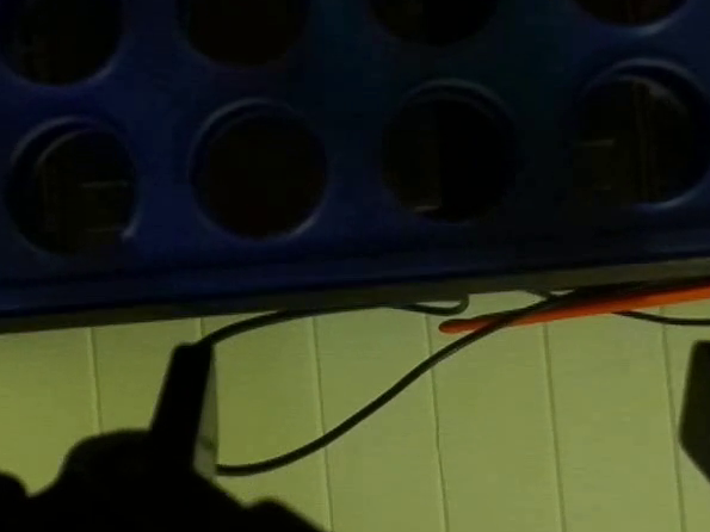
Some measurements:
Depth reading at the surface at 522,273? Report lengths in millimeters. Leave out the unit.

159

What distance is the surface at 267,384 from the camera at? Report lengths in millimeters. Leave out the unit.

621

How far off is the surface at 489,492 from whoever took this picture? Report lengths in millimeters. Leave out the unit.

625

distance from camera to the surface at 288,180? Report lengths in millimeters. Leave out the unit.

162

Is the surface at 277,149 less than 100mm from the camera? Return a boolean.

false

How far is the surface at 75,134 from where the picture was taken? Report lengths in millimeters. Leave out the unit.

161

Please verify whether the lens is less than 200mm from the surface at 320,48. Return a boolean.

true

